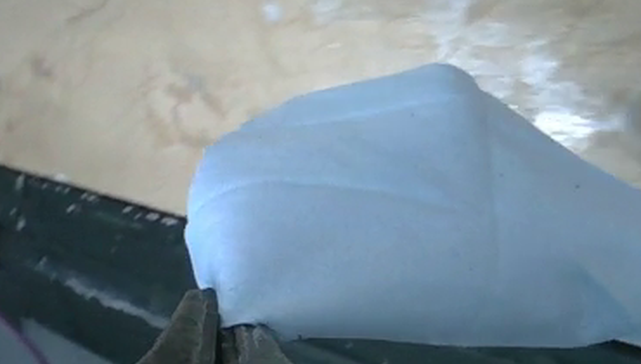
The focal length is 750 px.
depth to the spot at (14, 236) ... 50.5 cm
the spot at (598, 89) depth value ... 25.8 cm
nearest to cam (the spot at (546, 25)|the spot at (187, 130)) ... the spot at (546, 25)
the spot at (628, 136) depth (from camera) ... 25.7 cm
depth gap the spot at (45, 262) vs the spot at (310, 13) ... 17.3 cm
